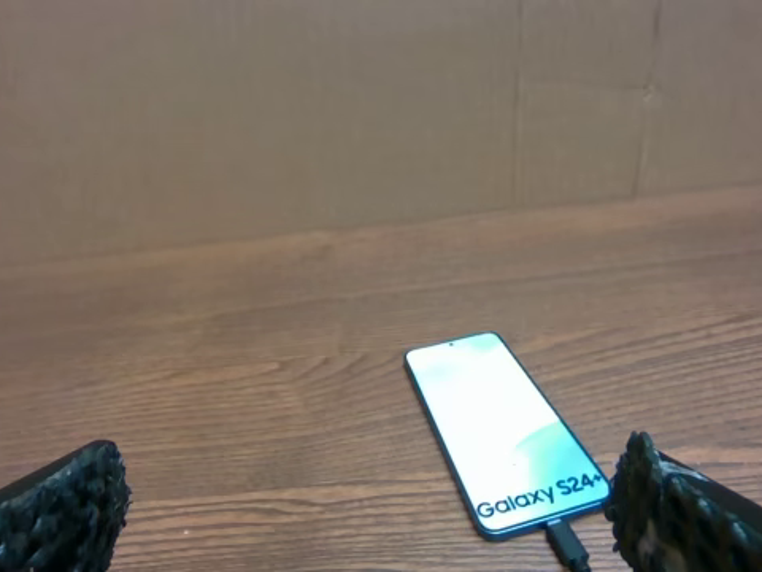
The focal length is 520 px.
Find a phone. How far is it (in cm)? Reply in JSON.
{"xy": [529, 477], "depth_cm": 27.9}
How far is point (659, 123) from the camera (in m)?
0.580
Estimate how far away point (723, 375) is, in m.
0.342
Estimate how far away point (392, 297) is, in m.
0.474
